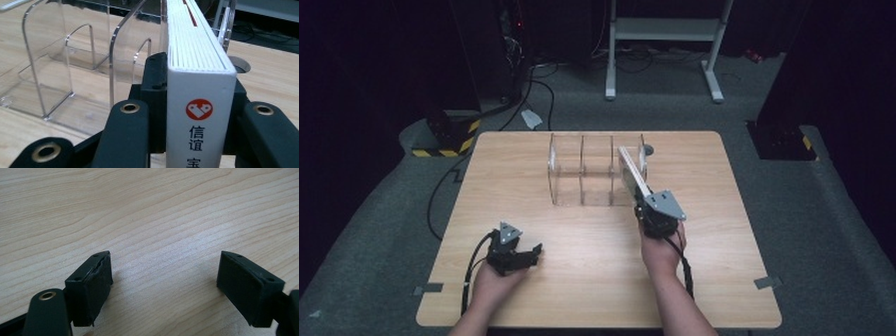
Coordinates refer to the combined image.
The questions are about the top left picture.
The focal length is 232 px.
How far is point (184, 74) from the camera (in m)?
0.064
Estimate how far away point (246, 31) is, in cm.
194.2
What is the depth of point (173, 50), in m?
0.074
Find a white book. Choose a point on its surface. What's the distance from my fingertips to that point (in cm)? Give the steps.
Where the fingertips would meet: at (182, 79), depth ~ 11.2 cm
White book: at (195, 52), depth ~ 7.4 cm
Forward = object depth - fingertip depth = 7.4 - 11.2 = -3.8 cm
Right of the fingertips ~ 0.1 cm
Down from the fingertips ~ -1.1 cm
Total distance = sqrt(forward**2 + right**2 + down**2) = sqrt((-3.8)**2 + 0.1**2 + (-1.1)**2) = 4.0 cm
